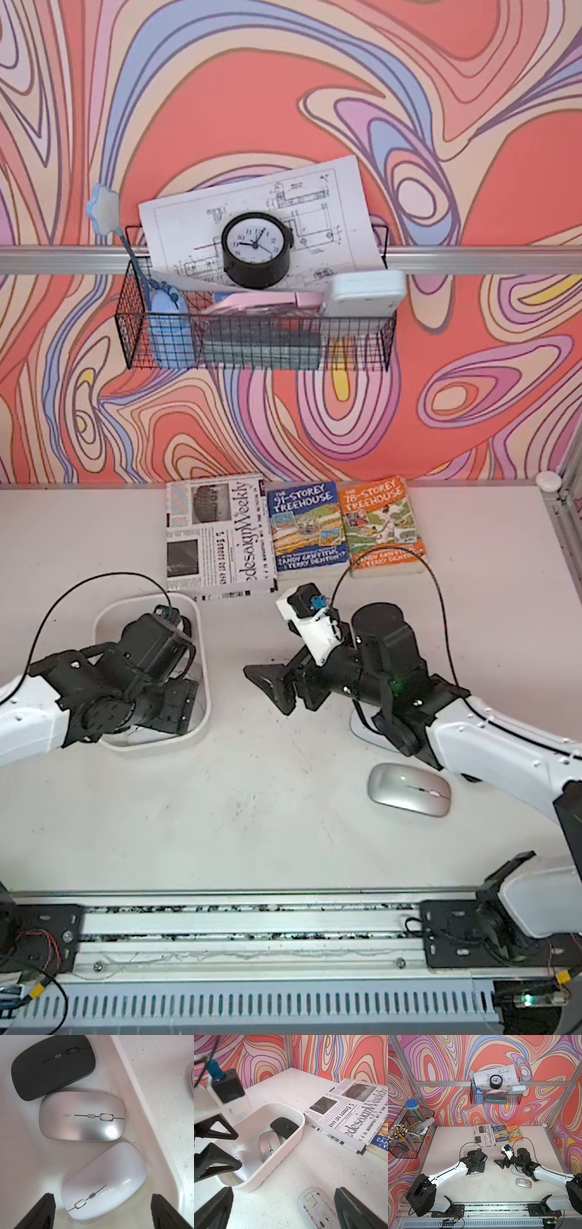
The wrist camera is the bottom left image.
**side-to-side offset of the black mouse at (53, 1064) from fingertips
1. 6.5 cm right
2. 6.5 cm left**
2. 6.5 cm left

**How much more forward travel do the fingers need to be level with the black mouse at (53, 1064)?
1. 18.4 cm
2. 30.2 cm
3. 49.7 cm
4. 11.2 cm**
4. 11.2 cm

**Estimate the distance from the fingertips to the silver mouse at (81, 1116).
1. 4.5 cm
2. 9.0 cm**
2. 9.0 cm

